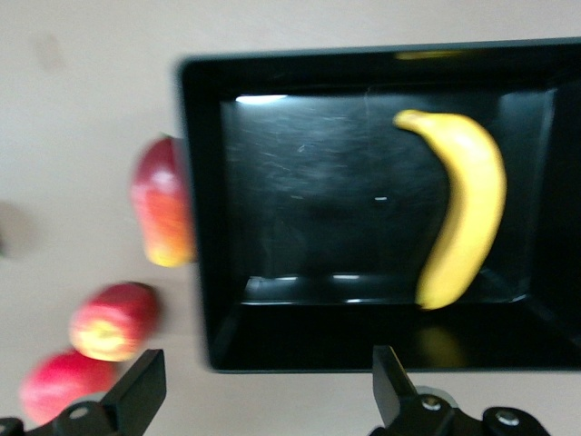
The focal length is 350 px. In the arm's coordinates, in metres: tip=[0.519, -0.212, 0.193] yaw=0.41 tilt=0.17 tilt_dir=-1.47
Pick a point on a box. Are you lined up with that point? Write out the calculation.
Box: at (204, 227)
Where the gripper would land: (293, 234)
Gap right in the image ≈ -0.068 m
Gap up in the image ≈ 0.027 m
Image right, in the arm's axes = (cos(yaw), sin(yaw)) = (cos(0.41), sin(0.41)) = (0.917, 0.399)
Image up, in the arm's axes = (-sin(yaw), cos(yaw)) = (-0.399, 0.917)
Move = gap right × image right + gap up × image up = -0.068 × (0.917, 0.399) + 0.027 × (-0.399, 0.917) = (-0.073, -0.002) m
New position = tip + move = (0.519, -0.212) + (-0.073, -0.002) = (0.446, -0.214) m
Length of the move = √((-0.073)² + (-0.002)²) = 0.073 m
Lined up (within 0.02 m)? 0.073 ≥ 0.02, so no
